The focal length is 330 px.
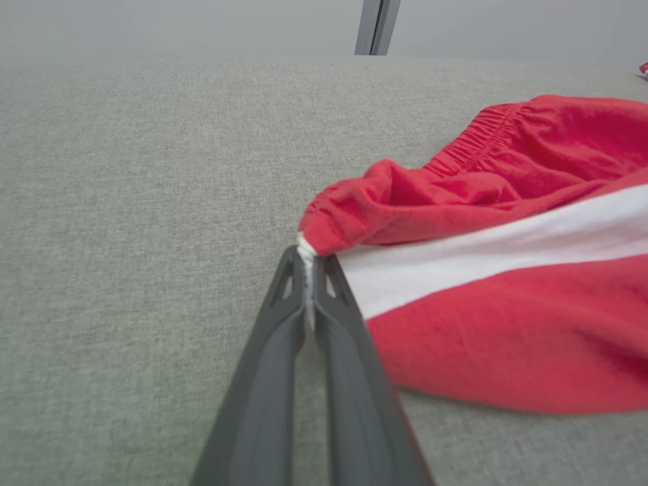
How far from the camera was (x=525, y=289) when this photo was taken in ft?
0.37

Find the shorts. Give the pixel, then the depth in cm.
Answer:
(527, 270), 11.7 cm

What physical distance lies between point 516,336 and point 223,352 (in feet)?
0.32

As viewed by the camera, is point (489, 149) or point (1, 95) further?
point (1, 95)

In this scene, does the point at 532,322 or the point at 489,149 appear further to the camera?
the point at 489,149

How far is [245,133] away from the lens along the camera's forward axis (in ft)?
0.64

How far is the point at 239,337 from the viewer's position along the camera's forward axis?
11.9 cm

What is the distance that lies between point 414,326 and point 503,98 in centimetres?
23.1

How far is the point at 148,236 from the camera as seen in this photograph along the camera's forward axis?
0.463 ft

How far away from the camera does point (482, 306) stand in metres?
0.11

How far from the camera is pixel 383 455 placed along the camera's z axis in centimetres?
5.3

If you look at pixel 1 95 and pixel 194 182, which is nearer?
pixel 194 182

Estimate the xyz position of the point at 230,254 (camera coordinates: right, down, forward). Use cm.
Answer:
(-3.9, 0.5, 13.9)

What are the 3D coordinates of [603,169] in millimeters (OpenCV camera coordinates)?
(144, -38, 169)

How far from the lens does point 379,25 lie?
0.57m

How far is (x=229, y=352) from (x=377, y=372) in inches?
2.71

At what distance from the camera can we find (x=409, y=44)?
602mm

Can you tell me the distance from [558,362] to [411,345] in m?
0.05
